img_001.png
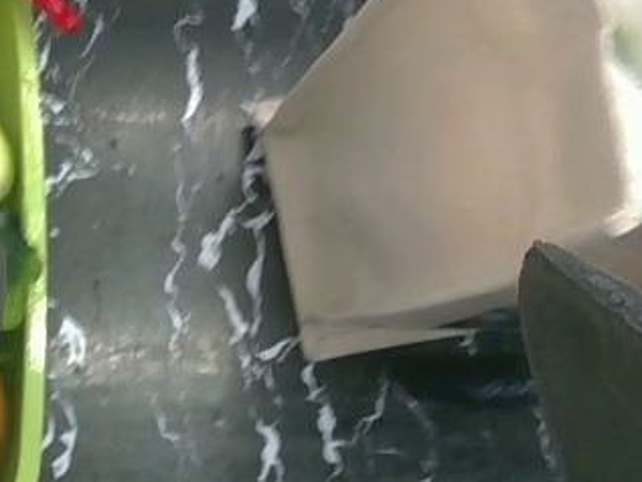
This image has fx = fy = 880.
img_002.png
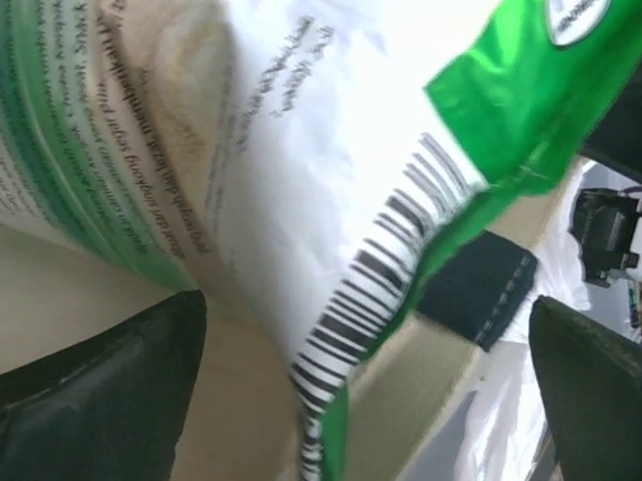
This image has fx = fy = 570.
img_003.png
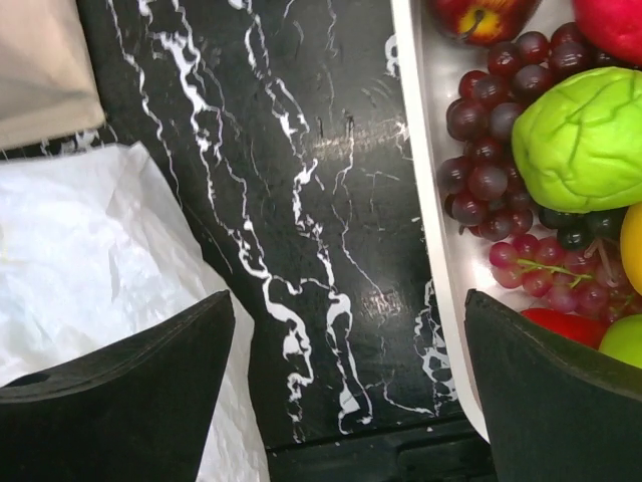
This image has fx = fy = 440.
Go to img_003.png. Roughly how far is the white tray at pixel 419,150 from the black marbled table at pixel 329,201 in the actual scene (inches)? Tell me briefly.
Roughly 4.2 inches in a straight line.

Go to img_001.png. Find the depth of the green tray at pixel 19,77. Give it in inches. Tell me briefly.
15.7 inches, roughly.

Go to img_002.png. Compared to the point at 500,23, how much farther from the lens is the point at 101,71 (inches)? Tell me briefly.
Around 0.9 inches, I think.

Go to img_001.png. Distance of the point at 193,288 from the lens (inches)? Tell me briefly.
The point at 193,288 sits about 18.9 inches away.

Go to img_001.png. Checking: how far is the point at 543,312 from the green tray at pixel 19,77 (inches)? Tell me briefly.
About 12.7 inches, straight-line.

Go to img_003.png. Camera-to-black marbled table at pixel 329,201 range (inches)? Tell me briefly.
About 12.5 inches from the camera.

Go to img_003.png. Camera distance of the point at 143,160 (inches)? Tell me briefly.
Somewhere near 11.5 inches.

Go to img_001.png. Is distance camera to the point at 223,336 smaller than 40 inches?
Yes.

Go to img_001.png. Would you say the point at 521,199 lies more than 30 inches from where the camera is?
No.

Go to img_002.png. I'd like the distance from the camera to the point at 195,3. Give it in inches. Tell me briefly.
3.8 inches or so.

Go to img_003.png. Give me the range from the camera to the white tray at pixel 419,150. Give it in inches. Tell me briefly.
It's about 8.8 inches away.

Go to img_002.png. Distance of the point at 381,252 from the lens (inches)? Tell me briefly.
Roughly 3.8 inches.

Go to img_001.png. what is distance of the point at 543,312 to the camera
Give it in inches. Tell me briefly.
The depth is 5.6 inches.

